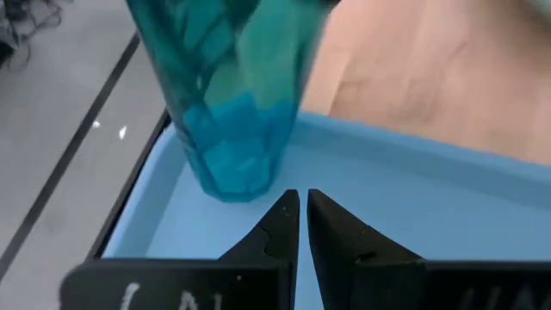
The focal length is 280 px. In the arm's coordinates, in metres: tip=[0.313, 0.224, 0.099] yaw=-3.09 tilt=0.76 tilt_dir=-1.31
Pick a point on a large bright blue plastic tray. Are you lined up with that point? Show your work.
Large bright blue plastic tray: at (456, 201)
Where the gripper would land if it went straight down: (320, 235)
Offset right in the picture: about 0.094 m
Offset up in the picture: about 0.019 m
Picture right, in the arm's axes = (cos(yaw), sin(yaw)) = (cos(-3.09), sin(-3.09)) = (-0.999, -0.052)
Picture up, in the arm's axes = (-sin(yaw), cos(yaw)) = (0.052, -0.999)
Move = offset right * picture right + offset up * picture up = 0.094 * (-0.999, -0.052) + 0.019 * (0.052, -0.999) = (-0.093, -0.024) m
Goal = tip + move = (0.313, 0.224) + (-0.093, -0.024) = (0.220, 0.200) m
Length of the move = sqrt((-0.093)^2 + (-0.024)^2) = 0.096 m
Lined up (within 0.02 m)? 0.096 >= 0.02, so no
